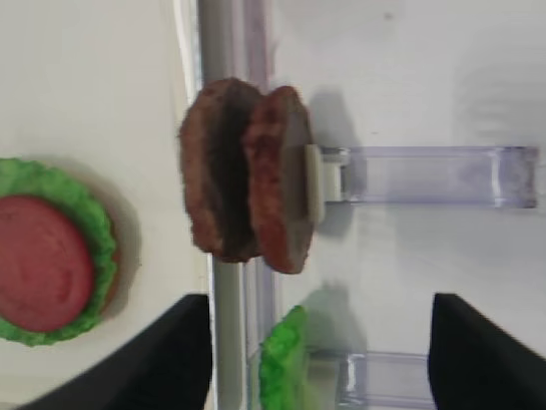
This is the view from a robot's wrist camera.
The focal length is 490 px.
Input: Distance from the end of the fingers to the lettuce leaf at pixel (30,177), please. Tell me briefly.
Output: 0.245 m from the fingertips.
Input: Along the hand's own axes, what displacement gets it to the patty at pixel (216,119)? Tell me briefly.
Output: Estimate: 0.044 m left, 0.032 m up and 0.111 m forward.
